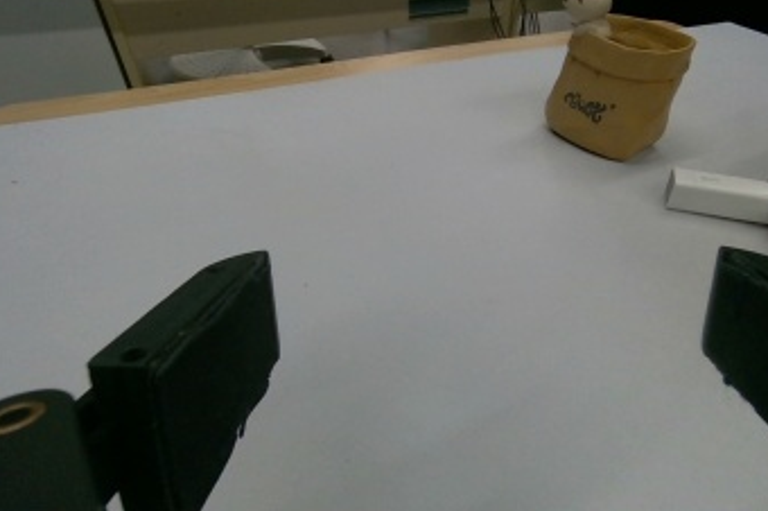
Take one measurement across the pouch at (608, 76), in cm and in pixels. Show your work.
Physical size ≈ 10.0 cm
Edges: (582, 147), (631, 16)
Apparent size = √((631 − 582)² + (147 − 16)²) = 140 px
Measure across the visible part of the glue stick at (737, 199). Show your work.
Physical size ≈ 2.5 cm
Edges: (734, 220), (741, 178)
Apparent size = √((741 − 734)² + (220 − 178)²) = 43 px
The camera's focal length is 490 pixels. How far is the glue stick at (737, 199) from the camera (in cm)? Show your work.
Depth = focal length × physical size ÷ apparent size = 490 × 2.5 ÷ 43 = 28.5 cm
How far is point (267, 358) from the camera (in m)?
0.087
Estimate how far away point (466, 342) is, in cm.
21.2
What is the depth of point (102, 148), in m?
0.329
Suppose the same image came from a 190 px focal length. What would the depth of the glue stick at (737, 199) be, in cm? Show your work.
Depth = focal length × physical size ÷ apparent size = 190 × 2.5 ÷ 43 = 11.0 cm
